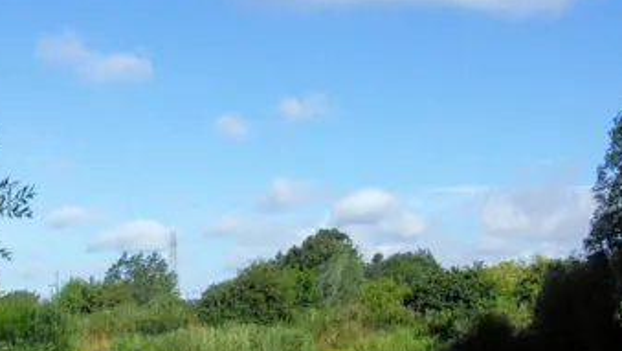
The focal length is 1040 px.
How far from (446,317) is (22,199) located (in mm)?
32077

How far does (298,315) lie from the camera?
3952 centimetres

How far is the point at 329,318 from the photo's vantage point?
37.9m

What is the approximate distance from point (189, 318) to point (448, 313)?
9432mm

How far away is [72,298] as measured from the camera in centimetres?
4033

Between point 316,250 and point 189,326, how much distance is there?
103 feet

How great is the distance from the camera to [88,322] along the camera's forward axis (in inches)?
1372

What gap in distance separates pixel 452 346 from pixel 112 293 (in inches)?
1039

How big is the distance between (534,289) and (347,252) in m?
23.1

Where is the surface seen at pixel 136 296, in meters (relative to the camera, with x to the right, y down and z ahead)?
(-10.46, 7.28, 63.00)

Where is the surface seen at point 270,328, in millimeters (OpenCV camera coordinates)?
(-1226, 4643, 31760)

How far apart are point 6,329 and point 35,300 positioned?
4.69ft

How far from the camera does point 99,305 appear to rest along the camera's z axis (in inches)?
1988

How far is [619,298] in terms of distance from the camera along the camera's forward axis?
23997 millimetres

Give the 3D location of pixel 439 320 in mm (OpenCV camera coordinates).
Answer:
(4379, 4940, 35290)

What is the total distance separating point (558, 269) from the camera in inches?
1190

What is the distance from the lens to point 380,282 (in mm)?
50157

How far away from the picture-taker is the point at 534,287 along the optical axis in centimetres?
4193
